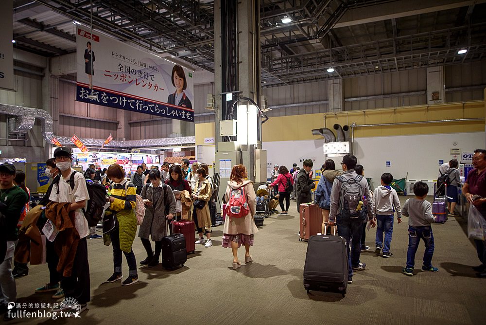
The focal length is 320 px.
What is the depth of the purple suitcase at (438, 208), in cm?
732.4
